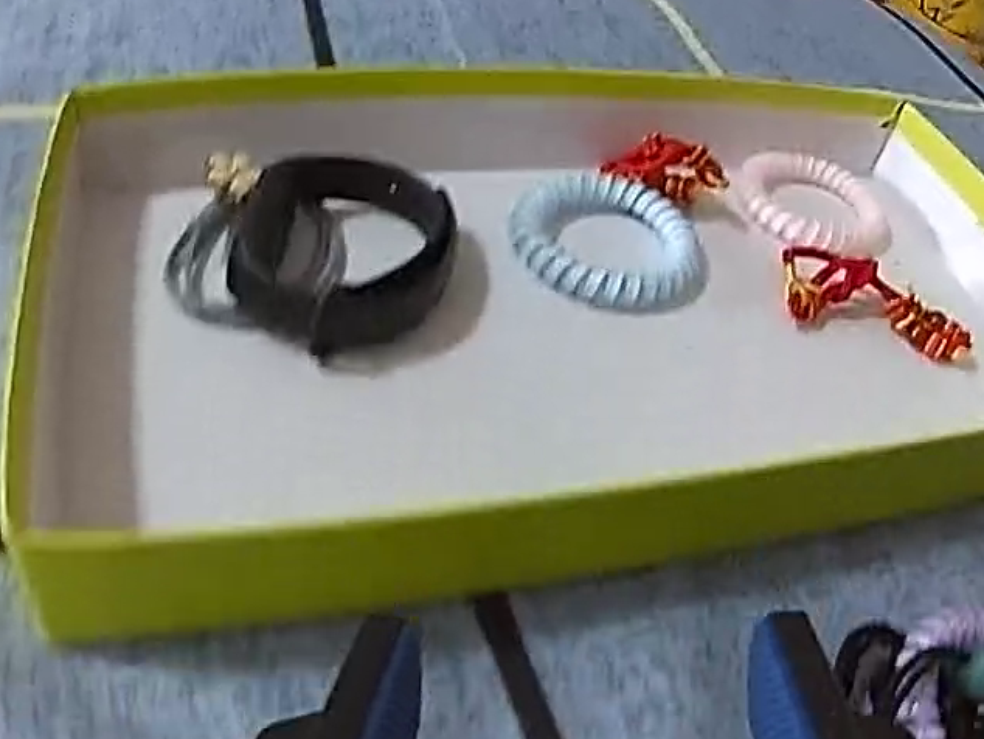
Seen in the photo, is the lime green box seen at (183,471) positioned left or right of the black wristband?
Left.
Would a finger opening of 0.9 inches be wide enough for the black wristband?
No.
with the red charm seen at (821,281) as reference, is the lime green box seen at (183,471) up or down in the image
Down.
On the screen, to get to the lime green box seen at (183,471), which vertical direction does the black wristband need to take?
Down.
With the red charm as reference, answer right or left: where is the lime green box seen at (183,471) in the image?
Left.
